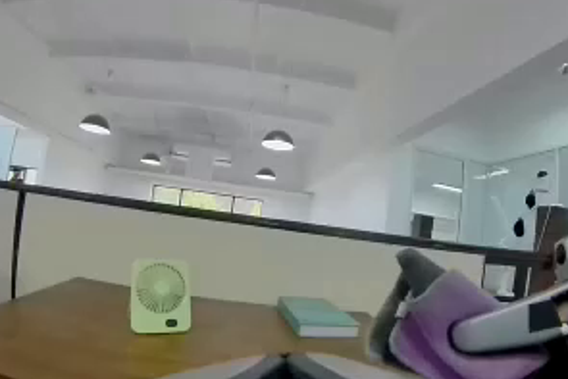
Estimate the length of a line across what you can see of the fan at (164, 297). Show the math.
Actual size: about 13.1 cm
Endpoints: (129, 297), (189, 297)
Size in pixels = 189 - 129 = 60 px
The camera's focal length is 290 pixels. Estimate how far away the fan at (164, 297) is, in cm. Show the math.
Depth = focal length * actual size / size in pixels = 290 * 13.1 / 60 = 63.3 cm
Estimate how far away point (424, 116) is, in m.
2.741
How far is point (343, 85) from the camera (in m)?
4.434
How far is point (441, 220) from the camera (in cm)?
398.4
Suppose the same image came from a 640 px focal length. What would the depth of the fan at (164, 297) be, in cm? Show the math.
Depth = focal length * actual size / size in pixels = 640 * 13.1 / 60 = 139.7 cm
